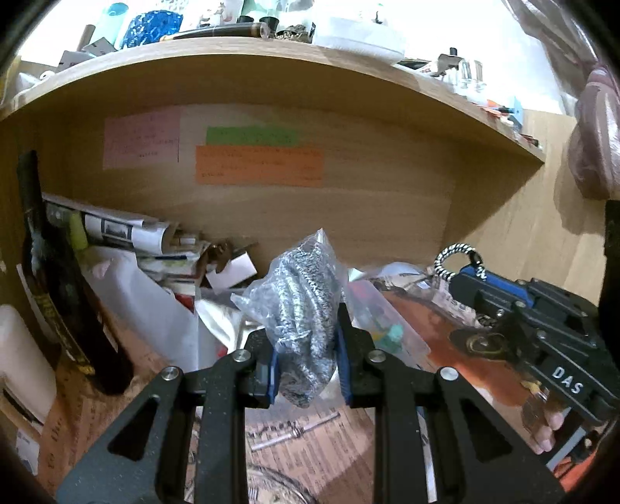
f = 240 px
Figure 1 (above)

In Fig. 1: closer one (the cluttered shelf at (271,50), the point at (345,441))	cluttered shelf at (271,50)
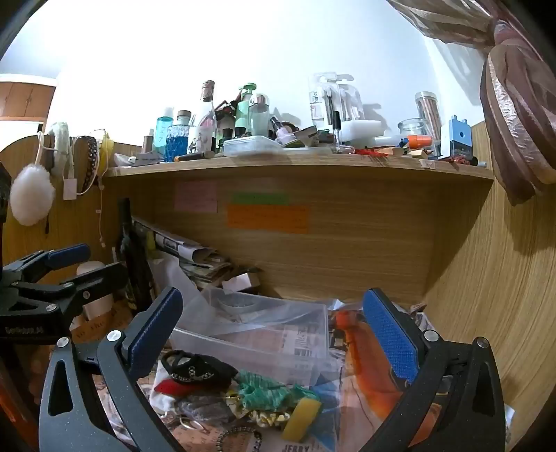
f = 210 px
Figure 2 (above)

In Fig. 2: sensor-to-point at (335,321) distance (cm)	47.4
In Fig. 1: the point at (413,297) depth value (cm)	47.6
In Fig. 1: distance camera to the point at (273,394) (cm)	7.1
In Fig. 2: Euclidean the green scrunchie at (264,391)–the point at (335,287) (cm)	34.0
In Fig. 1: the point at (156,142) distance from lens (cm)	28.6
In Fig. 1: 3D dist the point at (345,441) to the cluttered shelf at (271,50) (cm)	35.0
